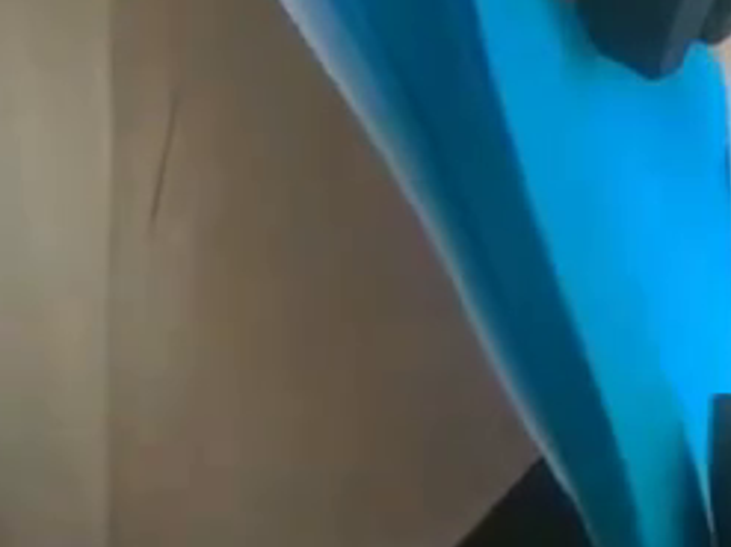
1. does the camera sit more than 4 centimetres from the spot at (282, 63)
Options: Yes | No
Yes
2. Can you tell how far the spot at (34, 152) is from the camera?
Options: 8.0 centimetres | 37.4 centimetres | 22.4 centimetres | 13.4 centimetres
8.0 centimetres
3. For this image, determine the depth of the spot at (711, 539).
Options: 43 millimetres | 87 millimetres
87 millimetres
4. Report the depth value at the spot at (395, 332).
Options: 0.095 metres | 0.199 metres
0.095 metres
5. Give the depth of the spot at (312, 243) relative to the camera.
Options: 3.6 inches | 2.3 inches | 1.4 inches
3.6 inches
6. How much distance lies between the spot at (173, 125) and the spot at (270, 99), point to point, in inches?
0.4 inches
